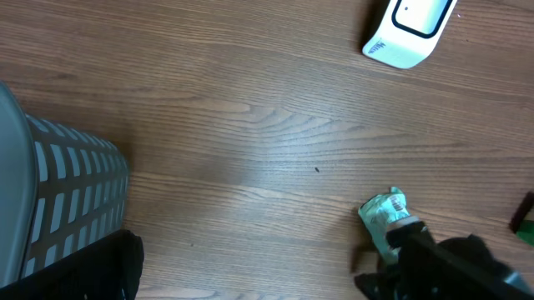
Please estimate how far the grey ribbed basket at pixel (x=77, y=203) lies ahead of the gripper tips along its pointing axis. around 4.1 inches
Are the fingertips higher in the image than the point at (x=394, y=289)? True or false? true
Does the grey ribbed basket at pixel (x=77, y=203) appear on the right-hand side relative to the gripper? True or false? false
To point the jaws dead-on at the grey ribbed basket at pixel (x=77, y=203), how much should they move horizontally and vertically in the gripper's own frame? 6.0 inches to the left and 2.4 inches down
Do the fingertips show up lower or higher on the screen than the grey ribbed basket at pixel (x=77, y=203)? lower
